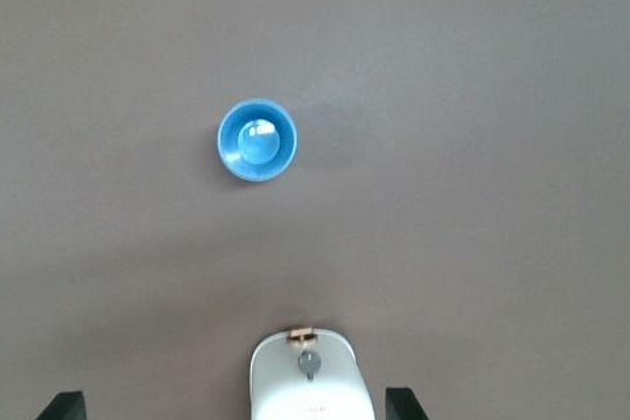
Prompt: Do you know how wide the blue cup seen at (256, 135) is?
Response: ~8.5 centimeters

